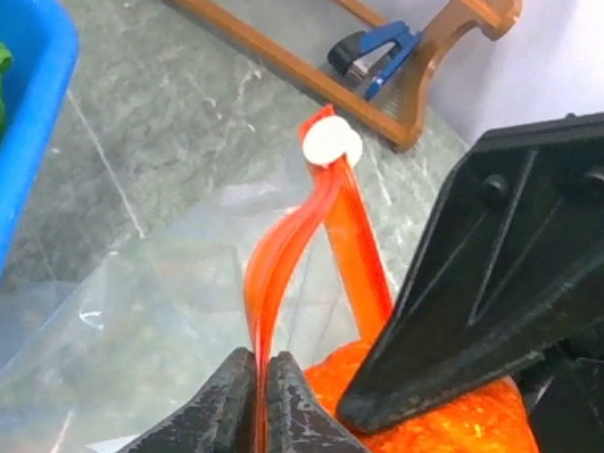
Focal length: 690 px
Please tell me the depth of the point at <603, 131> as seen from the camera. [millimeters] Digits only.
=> 152
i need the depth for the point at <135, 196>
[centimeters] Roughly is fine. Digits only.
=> 51
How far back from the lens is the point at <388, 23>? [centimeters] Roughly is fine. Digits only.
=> 81
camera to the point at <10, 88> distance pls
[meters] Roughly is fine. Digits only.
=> 0.37
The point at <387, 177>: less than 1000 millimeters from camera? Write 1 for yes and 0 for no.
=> 1
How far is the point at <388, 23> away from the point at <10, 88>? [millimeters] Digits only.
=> 531
